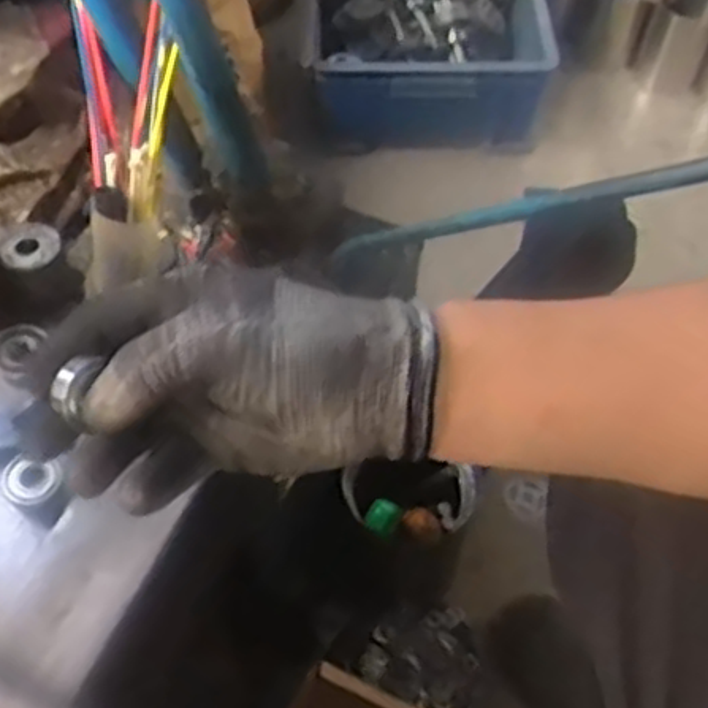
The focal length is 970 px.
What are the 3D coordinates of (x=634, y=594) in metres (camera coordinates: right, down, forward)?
(0.145, 0.124, 0.502)

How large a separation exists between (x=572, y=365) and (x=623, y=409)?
2.8 cm

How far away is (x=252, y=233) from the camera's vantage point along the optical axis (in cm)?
70.0

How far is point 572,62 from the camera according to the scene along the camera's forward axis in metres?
1.182

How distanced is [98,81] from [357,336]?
296 mm

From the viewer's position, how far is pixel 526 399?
399mm

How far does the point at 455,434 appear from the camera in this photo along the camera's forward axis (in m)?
0.410

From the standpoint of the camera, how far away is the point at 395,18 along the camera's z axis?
1.205m

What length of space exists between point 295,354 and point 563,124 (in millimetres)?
920

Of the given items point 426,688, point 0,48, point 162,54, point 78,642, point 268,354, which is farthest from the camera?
point 426,688

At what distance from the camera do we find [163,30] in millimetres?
570

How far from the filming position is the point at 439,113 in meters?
1.129

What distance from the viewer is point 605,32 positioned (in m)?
1.172

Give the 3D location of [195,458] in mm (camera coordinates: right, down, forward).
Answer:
(-67, 44, 413)

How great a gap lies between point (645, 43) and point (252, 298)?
97.8 cm

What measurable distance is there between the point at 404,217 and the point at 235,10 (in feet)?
1.051

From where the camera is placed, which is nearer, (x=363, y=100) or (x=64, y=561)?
(x=64, y=561)

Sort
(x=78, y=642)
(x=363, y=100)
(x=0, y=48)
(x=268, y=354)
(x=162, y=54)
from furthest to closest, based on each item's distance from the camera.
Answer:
1. (x=363, y=100)
2. (x=0, y=48)
3. (x=162, y=54)
4. (x=78, y=642)
5. (x=268, y=354)

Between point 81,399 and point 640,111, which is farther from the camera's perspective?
point 640,111

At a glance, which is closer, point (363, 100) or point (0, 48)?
point (0, 48)

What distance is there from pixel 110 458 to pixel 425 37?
3.064 ft

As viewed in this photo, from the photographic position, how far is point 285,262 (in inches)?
28.00

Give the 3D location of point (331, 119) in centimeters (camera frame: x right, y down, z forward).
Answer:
(-2.6, -27.9, 115.5)
